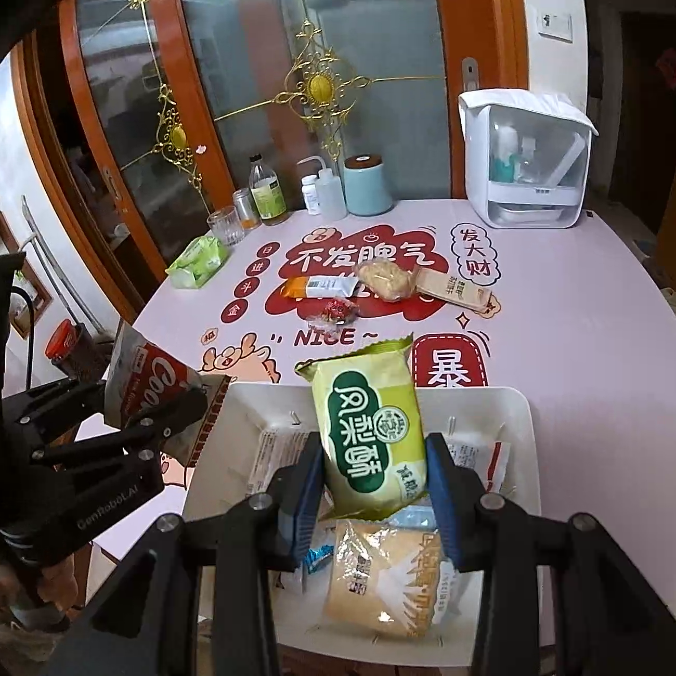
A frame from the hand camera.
Question: If this photo were printed on thin paper and viewed through the back against a light, would the white dispenser at column 528, row 144 appear to the left or right of the cookie packet at column 363, row 390?
Answer: left

Question: If the photo is flipped horizontally, on which side of the brown packet at column 144, row 376 would the cookie packet at column 363, row 390 appear: left or right?
Answer: left

Question: A bar sliding in from the right side of the image would reach which one last, the teal canister at column 366, row 193 or the white dispenser at column 528, row 144?
Answer: the teal canister

Question: If a horizontal line sweeps down the photo from its top edge, which would it touch first, the teal canister at column 366, row 193 or the brown packet at column 144, row 376?
Answer: the teal canister

Question: Does hugging the right side of the frame give less or more clearance from the white bin at column 479, row 414 than hugging the left side?
Answer: less

